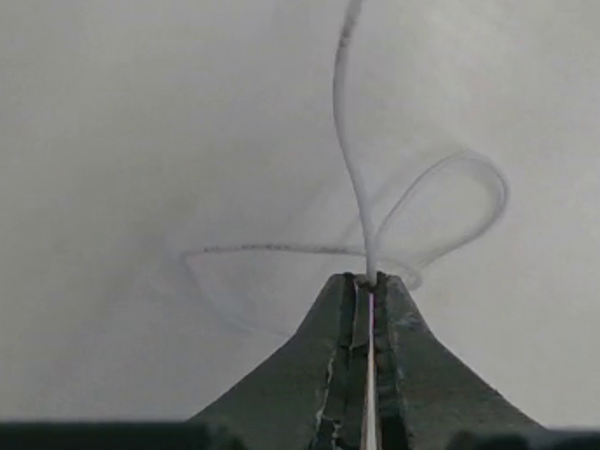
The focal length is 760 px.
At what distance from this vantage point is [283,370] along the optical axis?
9.4 centimetres

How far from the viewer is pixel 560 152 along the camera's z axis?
7.76 inches

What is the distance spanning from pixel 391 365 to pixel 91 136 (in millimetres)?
141

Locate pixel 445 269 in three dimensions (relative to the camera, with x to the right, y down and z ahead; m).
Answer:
(0.042, 0.012, 0.209)

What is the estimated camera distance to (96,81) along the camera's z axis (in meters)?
0.207

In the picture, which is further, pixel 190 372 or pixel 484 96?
pixel 190 372

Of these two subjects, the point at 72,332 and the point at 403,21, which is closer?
the point at 403,21

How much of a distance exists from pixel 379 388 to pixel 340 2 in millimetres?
129

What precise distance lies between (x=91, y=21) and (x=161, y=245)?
63 millimetres

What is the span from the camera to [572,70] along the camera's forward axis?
0.628 feet

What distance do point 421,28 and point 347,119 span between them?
31mm

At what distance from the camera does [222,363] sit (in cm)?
22.3

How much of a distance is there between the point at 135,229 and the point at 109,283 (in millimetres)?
18

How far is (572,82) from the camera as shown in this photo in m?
0.192

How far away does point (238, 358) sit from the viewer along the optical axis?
0.730 feet

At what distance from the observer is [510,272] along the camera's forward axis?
0.207m

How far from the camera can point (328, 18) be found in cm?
19.6

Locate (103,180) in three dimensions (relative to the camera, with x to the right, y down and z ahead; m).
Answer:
(-0.053, -0.013, 0.214)

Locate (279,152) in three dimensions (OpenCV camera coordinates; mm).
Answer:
(-5, -20, 206)

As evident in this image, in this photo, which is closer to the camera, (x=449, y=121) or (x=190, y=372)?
(x=449, y=121)

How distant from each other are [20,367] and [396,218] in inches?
4.68
